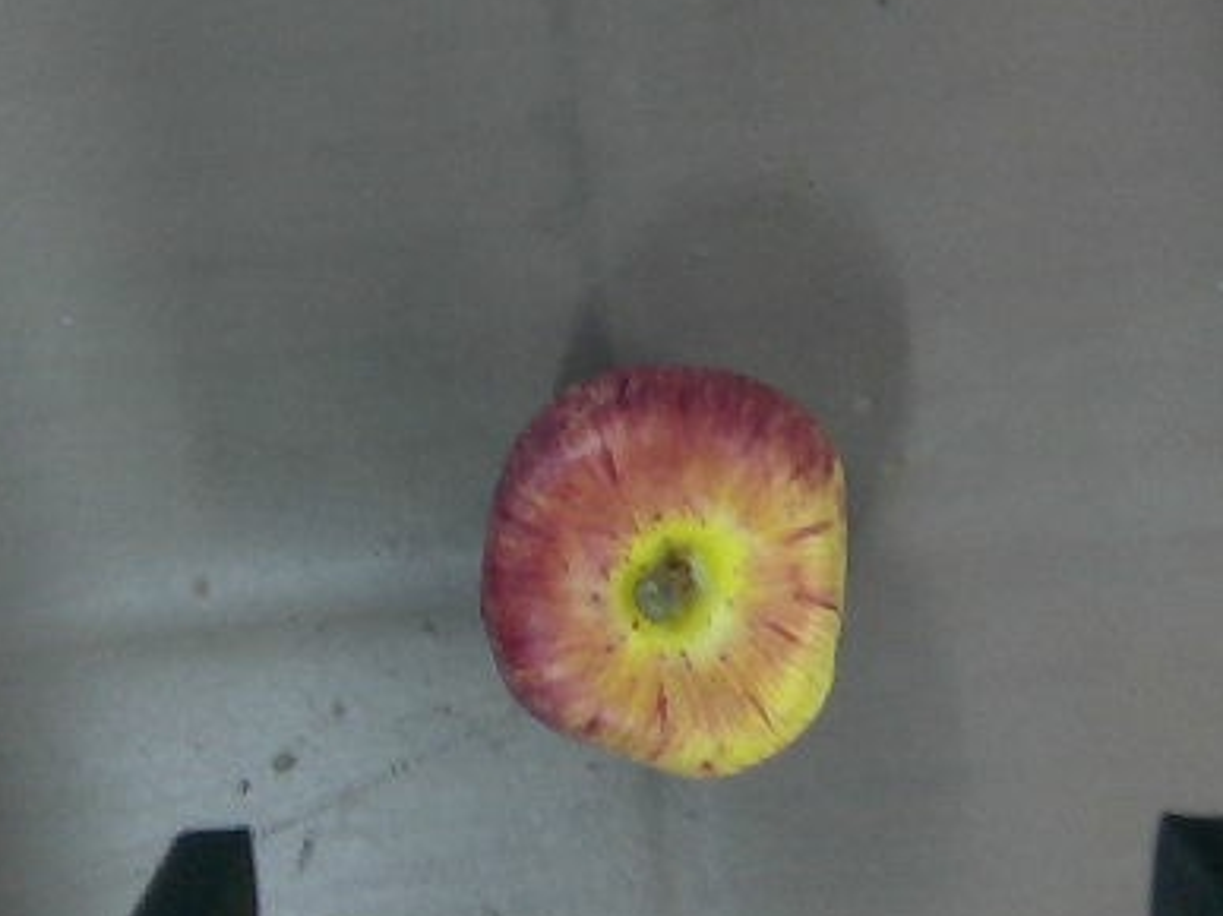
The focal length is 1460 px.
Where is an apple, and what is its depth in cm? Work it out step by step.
Pixel: (668, 510)
Endpoints: (653, 767), (675, 366)
Apparent size = sqrt((675 - 653)^2 + (767 - 366)^2) = 402 px
Physical size: about 6.4 cm
Distance from the camera = focal length * physical size / apparent size = 1460 * 6.4 / 402 = 23.2 cm
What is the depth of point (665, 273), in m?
0.288
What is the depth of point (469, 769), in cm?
29.7
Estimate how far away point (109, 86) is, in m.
0.288
